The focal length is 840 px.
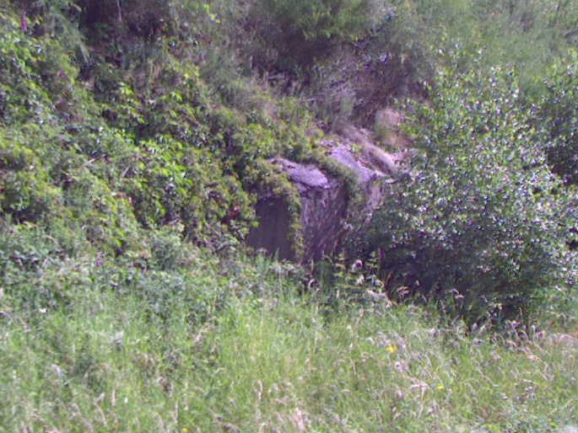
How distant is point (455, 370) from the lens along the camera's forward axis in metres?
9.16

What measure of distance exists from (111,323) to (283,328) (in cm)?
279

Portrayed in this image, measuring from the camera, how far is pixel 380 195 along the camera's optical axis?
11994 mm

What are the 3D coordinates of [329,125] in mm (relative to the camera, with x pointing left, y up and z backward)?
(-551, 1263, -12299)

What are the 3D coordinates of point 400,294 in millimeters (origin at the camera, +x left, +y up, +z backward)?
(-1363, -943, -10723)

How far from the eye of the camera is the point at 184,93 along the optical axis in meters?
10.6

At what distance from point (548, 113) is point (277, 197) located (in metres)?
5.73

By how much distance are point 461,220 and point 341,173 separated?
5.20ft

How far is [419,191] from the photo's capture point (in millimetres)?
11105

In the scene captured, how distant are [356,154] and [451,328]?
9.69ft

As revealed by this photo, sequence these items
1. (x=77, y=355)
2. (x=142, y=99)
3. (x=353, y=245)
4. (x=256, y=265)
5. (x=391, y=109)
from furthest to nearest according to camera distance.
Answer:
1. (x=391, y=109)
2. (x=353, y=245)
3. (x=142, y=99)
4. (x=256, y=265)
5. (x=77, y=355)

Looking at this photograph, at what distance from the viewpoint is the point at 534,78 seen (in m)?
14.8

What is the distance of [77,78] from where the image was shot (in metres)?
9.87

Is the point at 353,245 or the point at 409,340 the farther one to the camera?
the point at 353,245

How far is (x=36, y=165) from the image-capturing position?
832cm

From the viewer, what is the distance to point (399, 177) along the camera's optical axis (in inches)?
440

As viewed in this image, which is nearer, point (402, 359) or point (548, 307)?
point (402, 359)

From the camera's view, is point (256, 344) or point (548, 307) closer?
point (256, 344)

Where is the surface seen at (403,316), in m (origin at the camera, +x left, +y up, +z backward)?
(-1.25, -1.07, -9.51)

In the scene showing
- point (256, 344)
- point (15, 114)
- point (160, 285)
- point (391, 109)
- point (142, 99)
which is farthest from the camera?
point (391, 109)

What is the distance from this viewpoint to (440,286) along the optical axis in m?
10.8

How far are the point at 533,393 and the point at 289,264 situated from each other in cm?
294

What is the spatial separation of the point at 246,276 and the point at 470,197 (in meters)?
3.61
